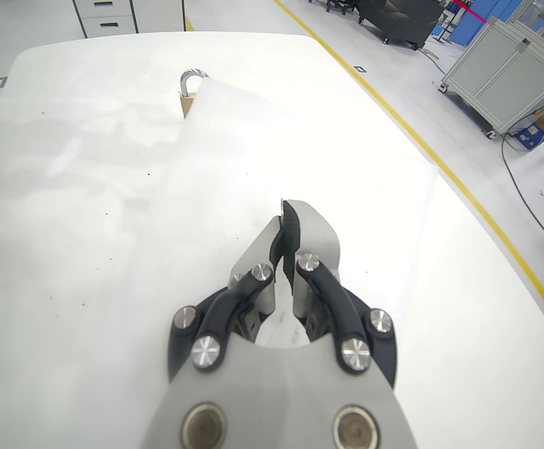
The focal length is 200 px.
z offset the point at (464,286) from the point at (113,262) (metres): 0.047
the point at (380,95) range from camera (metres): 1.883
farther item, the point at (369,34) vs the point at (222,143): point at (369,34)
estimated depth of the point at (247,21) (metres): 2.148
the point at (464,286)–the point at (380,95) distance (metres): 2.221
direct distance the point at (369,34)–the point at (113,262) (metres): 4.154
